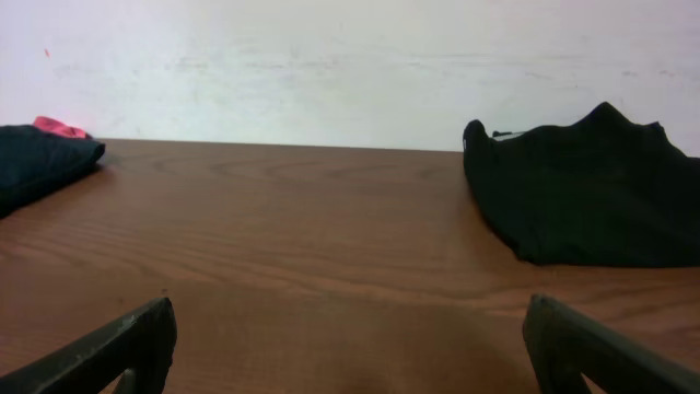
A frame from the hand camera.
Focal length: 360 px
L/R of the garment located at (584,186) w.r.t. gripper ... right
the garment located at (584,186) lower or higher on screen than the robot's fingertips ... higher
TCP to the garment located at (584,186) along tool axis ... 12 inches
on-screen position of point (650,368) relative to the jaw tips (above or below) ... below
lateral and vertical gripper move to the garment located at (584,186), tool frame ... right 11 inches, down 4 inches
